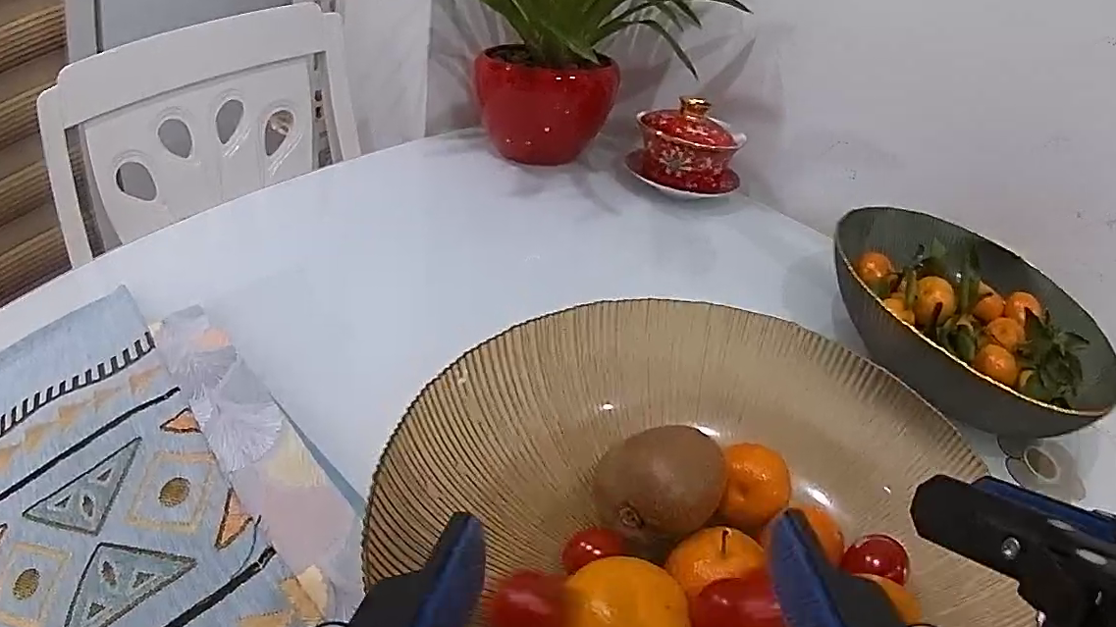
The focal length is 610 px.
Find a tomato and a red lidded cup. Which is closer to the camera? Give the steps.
Tomato: at (526, 609), depth ≈ 18.2 cm
Red lidded cup: at (688, 148), depth ≈ 53.8 cm
Comparison: 18.2 < 53.8
Closer: tomato
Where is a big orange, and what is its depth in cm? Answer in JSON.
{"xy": [624, 619], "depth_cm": 19.8}
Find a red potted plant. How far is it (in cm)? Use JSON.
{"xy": [546, 104], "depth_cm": 54.3}
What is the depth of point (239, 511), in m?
0.231
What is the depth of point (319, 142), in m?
0.607
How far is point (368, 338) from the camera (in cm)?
35.7
